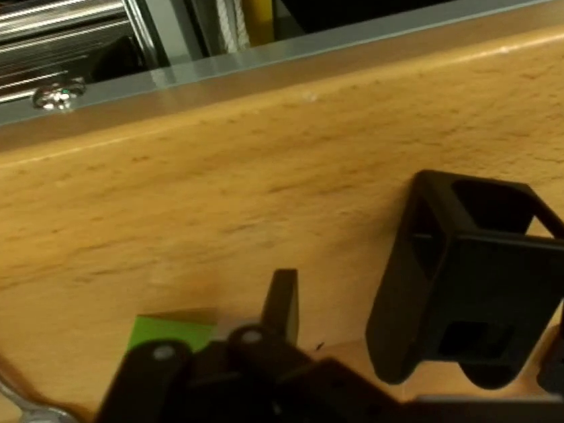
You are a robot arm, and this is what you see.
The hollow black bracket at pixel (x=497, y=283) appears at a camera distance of 14 cm.
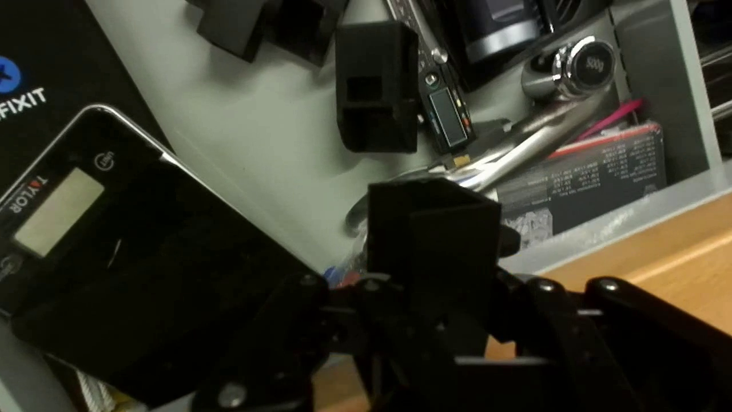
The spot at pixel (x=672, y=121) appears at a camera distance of 31 cm.
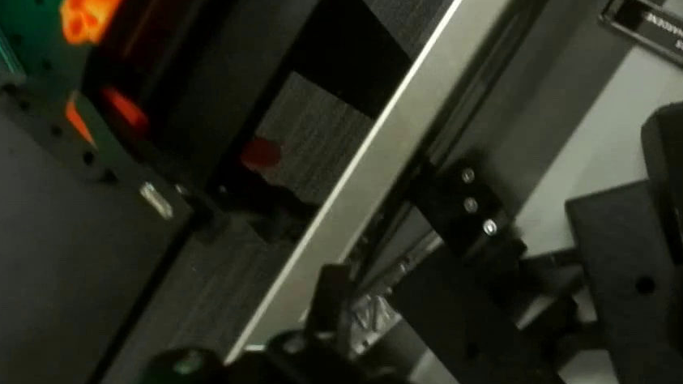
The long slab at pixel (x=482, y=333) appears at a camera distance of 22 cm.
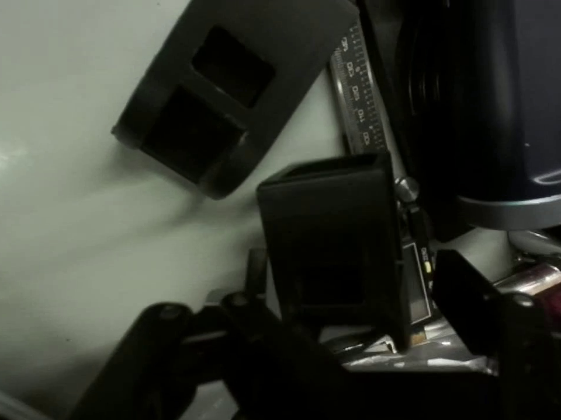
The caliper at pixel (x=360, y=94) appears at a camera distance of 18 cm.
